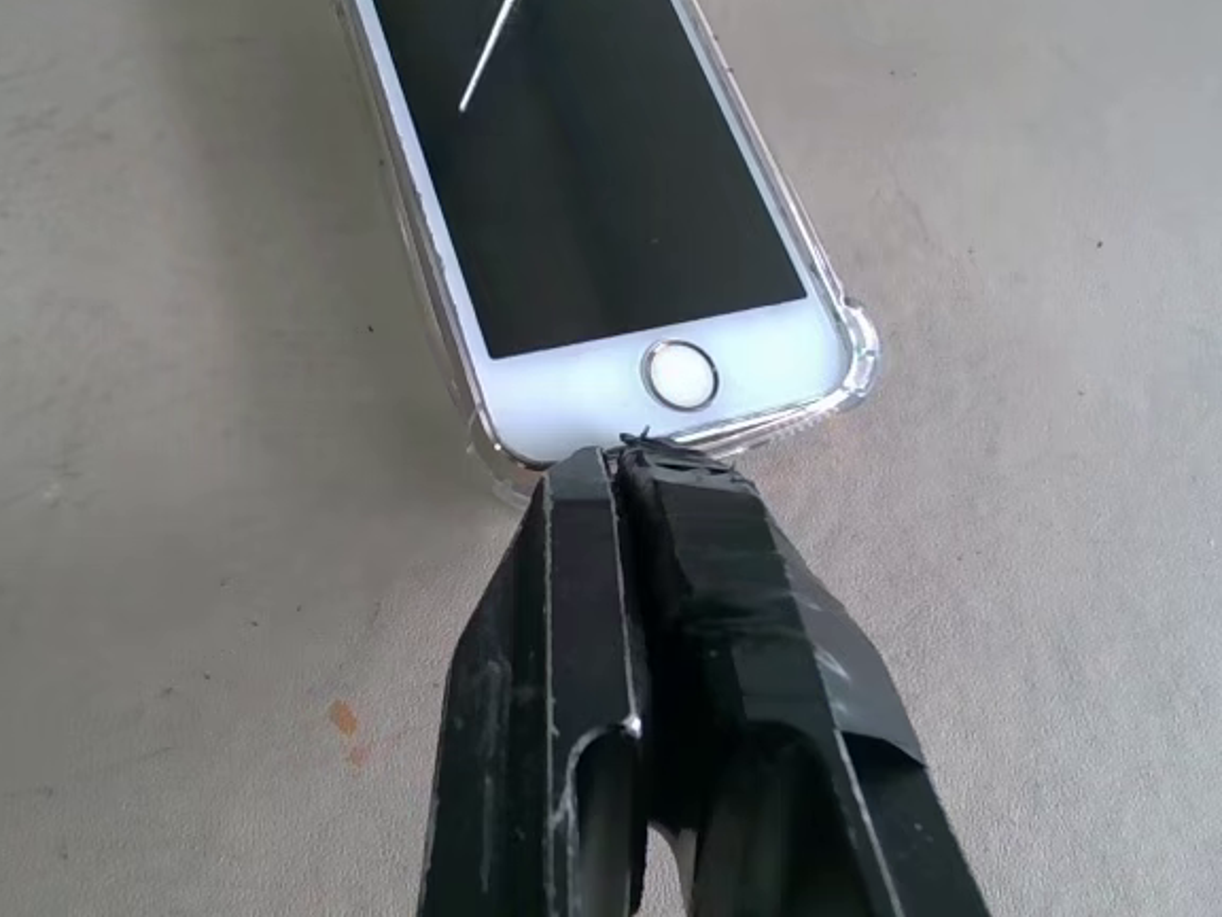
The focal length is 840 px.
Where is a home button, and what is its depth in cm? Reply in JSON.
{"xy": [677, 370], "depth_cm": 11.3}
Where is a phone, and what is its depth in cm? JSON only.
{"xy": [696, 321], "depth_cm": 11.6}
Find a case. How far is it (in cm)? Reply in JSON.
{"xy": [728, 438], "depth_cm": 11.3}
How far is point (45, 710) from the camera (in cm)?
10.2
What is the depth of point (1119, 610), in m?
0.126
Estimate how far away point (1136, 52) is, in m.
0.167
